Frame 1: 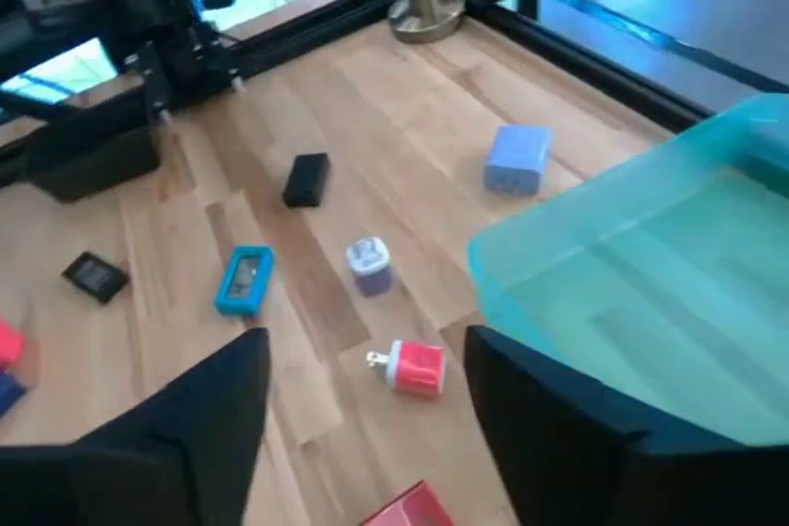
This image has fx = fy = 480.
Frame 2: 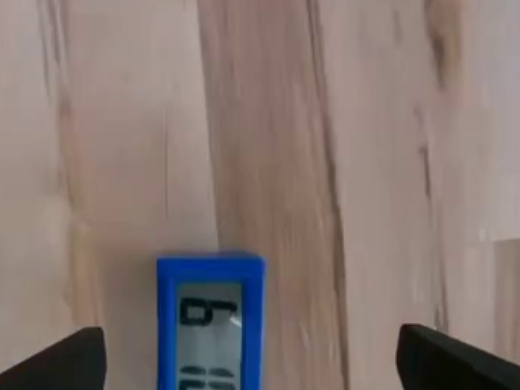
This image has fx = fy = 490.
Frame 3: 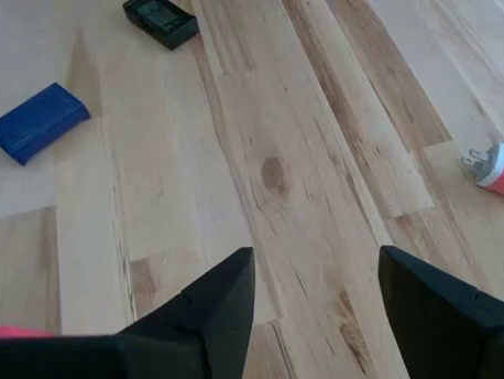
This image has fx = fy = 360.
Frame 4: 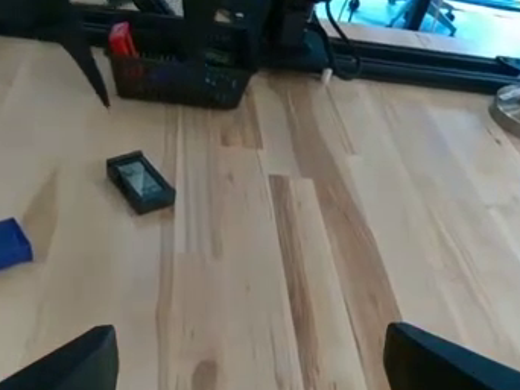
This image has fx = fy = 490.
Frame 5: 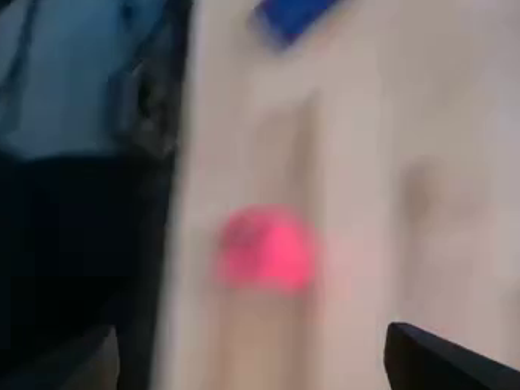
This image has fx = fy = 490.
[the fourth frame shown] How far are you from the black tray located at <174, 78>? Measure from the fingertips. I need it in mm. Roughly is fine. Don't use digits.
Four hundred forty-seven millimetres.

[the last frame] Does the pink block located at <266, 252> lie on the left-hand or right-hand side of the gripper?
Right.

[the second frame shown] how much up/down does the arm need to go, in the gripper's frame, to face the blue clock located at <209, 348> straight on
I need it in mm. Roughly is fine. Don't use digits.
Thirty-two millimetres down.

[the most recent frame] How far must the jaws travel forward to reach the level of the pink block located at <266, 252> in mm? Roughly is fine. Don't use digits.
One hundred twenty-three millimetres.

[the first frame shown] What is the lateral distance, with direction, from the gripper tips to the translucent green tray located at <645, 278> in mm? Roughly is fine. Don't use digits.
Two hundred fourteen millimetres right.

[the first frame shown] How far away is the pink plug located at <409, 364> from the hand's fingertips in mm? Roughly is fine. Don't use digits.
Two hundred eight millimetres.

